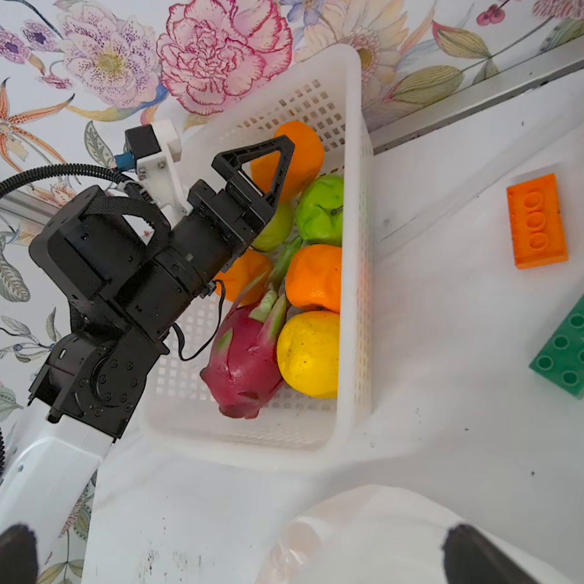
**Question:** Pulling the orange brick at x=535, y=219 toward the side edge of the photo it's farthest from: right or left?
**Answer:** left

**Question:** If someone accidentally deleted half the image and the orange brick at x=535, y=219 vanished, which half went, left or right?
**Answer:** right

